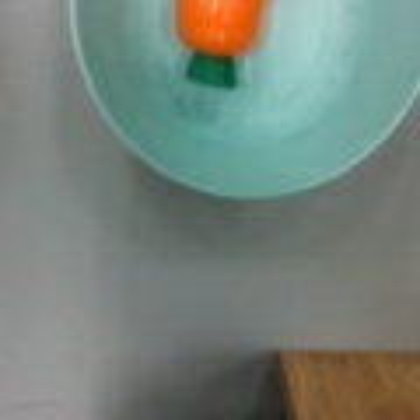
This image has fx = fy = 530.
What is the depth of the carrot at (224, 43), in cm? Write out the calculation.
Real size: about 2.7 cm
Edge pixels: (183, 43), (253, 43)
Size in pixels = 253 - 183 = 70 px
Depth = focal length * real size / size in pixels = 530 * 2.7 / 70 = 20.4 cm
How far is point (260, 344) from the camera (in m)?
0.279
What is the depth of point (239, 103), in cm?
23.8
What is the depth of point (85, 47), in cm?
19.2
